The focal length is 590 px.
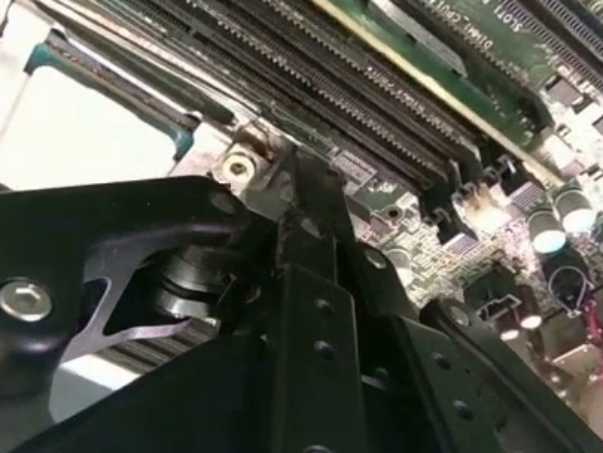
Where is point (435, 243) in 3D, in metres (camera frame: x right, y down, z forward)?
(0.039, 0.005, 0.175)

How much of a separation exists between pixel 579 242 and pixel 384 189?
0.06 metres

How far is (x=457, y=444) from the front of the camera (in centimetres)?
7.8

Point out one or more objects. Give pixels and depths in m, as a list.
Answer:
- cpu (75,131): 0.145 m

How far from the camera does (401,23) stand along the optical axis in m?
0.12

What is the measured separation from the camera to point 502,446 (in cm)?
8.3

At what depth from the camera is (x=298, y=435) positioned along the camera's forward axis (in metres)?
0.07

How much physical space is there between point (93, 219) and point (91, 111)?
0.195 feet

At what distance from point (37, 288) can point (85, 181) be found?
0.287 feet

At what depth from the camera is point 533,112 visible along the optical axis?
0.436 feet

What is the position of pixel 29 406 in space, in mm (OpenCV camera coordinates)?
(-33, 22, 70)

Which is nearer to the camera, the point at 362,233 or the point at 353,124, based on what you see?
the point at 353,124

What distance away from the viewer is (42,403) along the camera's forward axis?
0.236ft

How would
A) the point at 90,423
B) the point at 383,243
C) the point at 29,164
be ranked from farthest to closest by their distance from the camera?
1. the point at 383,243
2. the point at 29,164
3. the point at 90,423

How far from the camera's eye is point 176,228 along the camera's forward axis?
0.339 feet

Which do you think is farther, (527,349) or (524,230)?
(527,349)

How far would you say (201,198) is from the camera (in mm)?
115

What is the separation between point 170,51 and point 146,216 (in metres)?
0.05
